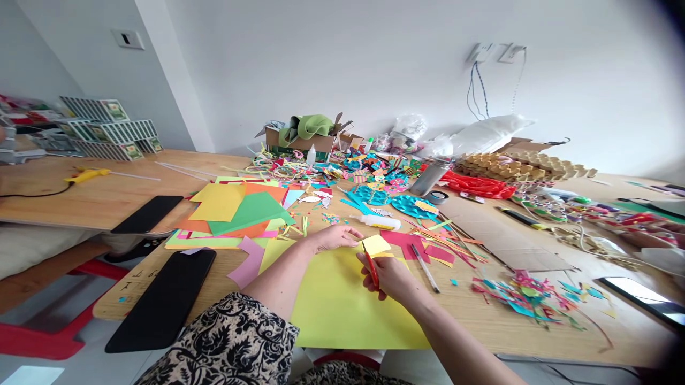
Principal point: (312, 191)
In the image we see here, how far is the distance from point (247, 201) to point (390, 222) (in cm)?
41.7

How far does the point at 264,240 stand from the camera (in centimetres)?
39.4

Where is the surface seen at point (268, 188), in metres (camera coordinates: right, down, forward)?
(-0.152, -0.013, 0.574)

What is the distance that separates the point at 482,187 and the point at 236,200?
3.107 ft

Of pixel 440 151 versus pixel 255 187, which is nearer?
pixel 255 187

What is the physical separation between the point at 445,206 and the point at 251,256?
0.669m

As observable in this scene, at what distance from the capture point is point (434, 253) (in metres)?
0.417

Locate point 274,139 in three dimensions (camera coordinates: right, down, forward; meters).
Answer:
(-0.169, -0.308, 0.744)

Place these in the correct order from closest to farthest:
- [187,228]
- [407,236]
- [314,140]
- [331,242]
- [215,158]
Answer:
[331,242]
[187,228]
[407,236]
[314,140]
[215,158]

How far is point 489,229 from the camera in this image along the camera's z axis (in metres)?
0.527

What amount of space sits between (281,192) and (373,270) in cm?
39.7

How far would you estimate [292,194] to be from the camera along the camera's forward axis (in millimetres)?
571

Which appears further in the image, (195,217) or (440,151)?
(440,151)

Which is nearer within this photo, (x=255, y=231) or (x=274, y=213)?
(x=255, y=231)

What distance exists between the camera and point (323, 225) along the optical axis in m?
0.465

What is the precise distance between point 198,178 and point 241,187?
0.640 ft

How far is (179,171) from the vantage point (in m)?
0.659

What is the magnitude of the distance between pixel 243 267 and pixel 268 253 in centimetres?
5.7

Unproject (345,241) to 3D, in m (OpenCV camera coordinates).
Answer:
(0.068, 0.136, 0.349)

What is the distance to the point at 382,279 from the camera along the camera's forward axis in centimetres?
26.8

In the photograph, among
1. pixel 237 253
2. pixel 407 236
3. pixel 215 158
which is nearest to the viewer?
pixel 237 253

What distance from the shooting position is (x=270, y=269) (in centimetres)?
28.0

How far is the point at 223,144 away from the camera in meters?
1.383
